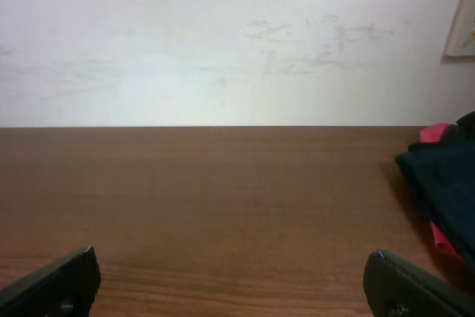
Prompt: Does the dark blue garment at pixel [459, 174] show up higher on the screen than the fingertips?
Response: yes

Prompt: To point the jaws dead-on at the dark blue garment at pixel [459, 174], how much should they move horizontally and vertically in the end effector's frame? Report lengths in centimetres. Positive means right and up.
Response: (+29.8, -10.3)

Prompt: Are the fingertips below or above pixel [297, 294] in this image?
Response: above

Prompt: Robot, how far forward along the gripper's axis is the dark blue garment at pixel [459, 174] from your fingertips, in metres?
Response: 0.258

